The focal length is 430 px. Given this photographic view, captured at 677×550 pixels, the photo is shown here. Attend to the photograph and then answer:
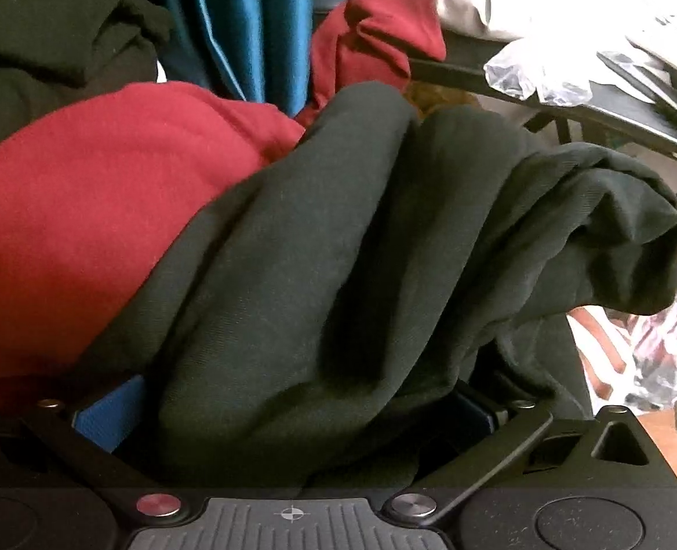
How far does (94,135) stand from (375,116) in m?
0.109

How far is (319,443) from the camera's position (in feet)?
0.351

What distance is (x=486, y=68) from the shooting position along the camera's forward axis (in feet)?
1.097

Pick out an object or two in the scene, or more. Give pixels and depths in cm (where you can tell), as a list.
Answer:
- dark table (655,126)
- red garment (63,219): 12.5 cm

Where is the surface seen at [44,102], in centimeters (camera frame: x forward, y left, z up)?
(14.2, 12.0, 7.3)

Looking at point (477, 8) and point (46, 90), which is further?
point (477, 8)

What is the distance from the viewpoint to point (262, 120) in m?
0.232

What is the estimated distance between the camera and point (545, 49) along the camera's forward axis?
1.108ft

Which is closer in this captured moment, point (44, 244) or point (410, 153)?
point (44, 244)

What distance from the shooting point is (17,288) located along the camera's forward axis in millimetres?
110

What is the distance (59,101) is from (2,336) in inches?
4.06

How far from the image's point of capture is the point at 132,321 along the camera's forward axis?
0.123 meters

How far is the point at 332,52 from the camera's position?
1.180 feet

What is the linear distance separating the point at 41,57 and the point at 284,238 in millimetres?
130

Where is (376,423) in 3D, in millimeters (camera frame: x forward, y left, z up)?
(110, -11, -39)

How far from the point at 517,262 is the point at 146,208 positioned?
12.5 cm

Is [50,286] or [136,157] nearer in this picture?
[50,286]

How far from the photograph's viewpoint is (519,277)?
0.121m
